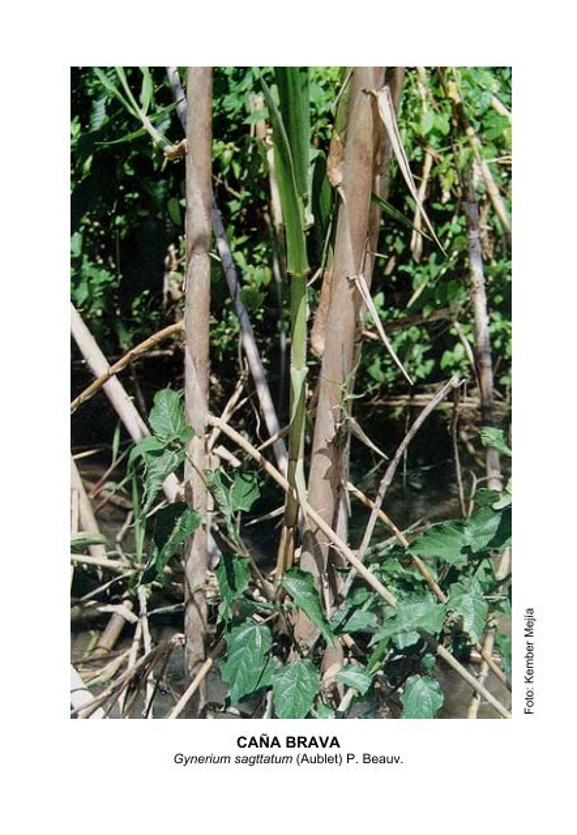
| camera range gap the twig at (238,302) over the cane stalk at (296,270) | 0.35 m |
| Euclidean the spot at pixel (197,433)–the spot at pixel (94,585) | 0.91 m |
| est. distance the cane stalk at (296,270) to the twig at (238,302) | 0.37 m |
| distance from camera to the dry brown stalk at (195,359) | 2.35 m |
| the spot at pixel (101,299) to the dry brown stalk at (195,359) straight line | 1.34 m |
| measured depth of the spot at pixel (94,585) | 3.18 m |
